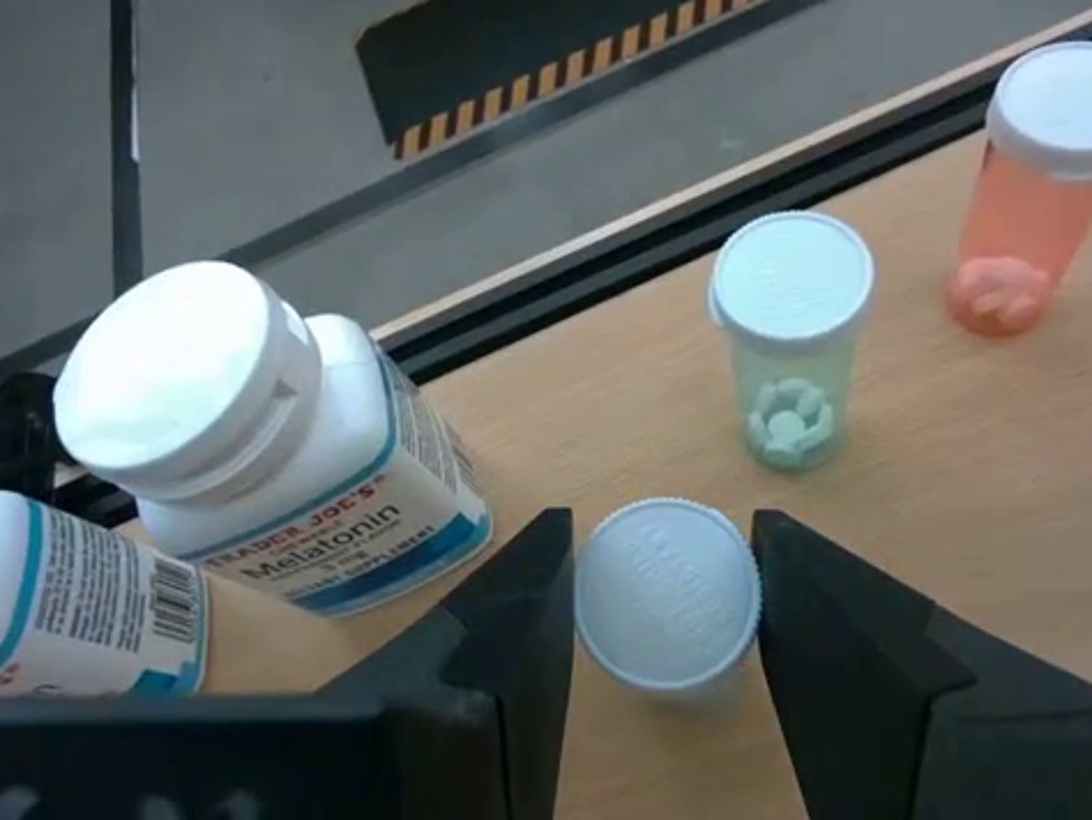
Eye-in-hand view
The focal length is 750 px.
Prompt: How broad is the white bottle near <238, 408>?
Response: about 0.051 meters

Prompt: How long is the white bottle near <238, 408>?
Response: about 0.083 meters

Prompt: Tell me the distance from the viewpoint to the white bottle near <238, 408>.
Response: about 0.111 meters

